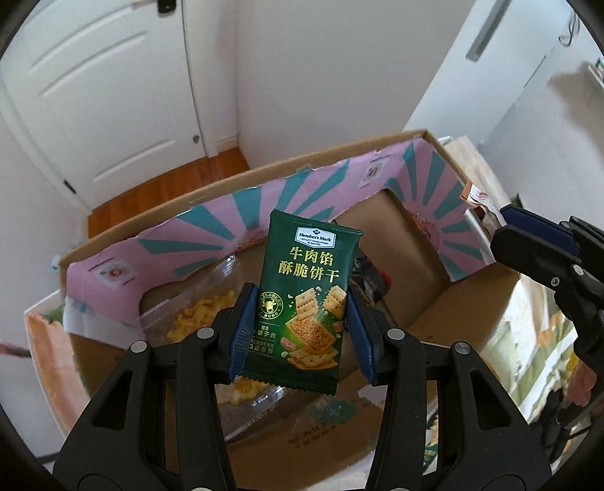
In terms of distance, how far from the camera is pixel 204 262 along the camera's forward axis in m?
0.180

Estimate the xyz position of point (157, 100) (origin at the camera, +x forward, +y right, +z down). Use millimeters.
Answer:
(692, -580, -522)

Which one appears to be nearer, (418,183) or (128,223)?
(128,223)

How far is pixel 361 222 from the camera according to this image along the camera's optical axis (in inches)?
9.39

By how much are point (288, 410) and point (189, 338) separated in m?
0.137

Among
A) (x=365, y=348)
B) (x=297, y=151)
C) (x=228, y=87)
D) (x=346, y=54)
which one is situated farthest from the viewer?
(x=228, y=87)

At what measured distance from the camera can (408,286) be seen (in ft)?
0.713

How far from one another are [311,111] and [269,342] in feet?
1.596

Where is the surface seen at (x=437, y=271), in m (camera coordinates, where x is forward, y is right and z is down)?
(0.224, 0.150, 0.045)

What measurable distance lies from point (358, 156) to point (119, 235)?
166 millimetres

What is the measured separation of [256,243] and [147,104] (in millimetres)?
911

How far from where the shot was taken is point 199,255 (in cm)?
16.7

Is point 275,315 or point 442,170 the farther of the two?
point 442,170

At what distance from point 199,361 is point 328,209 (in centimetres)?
16.6

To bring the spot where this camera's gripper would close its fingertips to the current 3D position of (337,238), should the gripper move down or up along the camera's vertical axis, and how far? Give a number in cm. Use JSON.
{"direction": "up", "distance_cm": 3.1}

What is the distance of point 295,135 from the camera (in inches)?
23.05

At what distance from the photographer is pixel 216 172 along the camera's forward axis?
111.6 cm

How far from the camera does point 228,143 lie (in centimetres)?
114.6

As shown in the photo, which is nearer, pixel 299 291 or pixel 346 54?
pixel 299 291

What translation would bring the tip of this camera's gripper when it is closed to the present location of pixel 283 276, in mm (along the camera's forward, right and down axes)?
(-22, -8, -13)

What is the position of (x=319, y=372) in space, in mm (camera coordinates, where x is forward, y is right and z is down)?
(97, 8, 68)

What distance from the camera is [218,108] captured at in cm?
91.3

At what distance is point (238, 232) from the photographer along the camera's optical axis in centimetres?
17.0

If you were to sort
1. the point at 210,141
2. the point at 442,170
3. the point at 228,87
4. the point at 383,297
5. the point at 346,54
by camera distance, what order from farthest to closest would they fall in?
the point at 210,141 > the point at 228,87 > the point at 346,54 > the point at 383,297 > the point at 442,170

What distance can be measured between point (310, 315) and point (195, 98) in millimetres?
1023

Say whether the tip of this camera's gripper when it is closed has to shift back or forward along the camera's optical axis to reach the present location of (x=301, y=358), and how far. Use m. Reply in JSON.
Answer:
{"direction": "back", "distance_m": 0.032}

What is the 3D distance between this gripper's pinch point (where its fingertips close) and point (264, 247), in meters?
0.088
